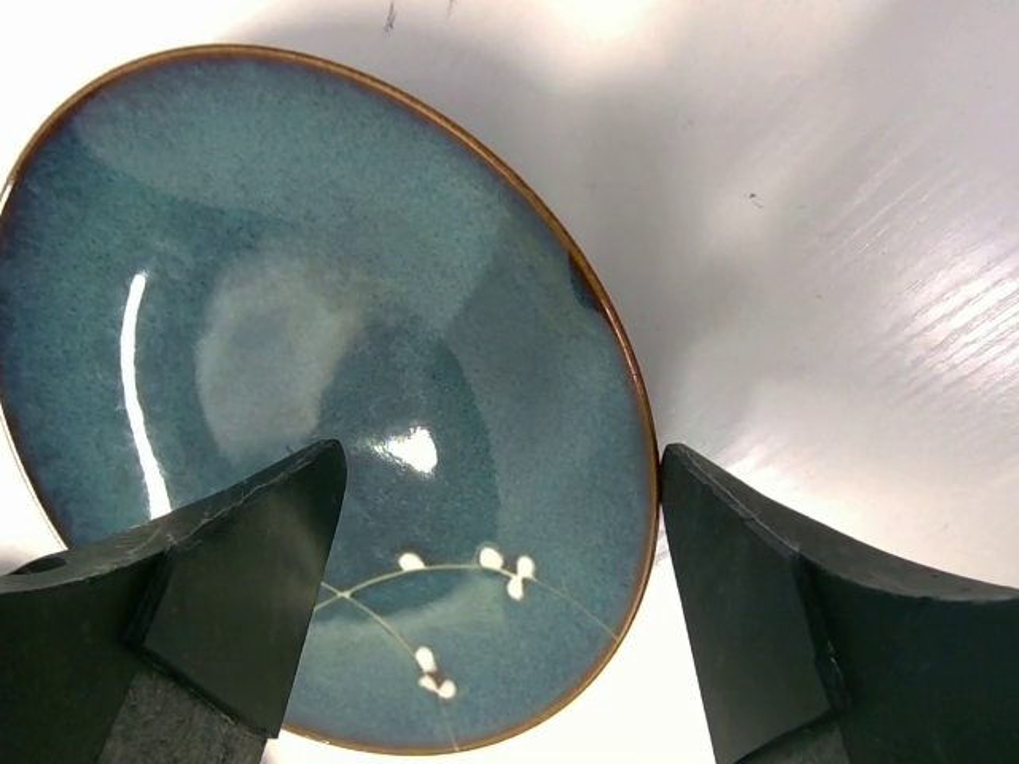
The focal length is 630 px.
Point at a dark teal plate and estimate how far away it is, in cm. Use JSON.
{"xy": [263, 258], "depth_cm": 18.3}
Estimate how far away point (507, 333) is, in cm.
16.7
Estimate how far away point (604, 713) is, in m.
0.22
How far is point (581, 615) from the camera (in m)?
0.18
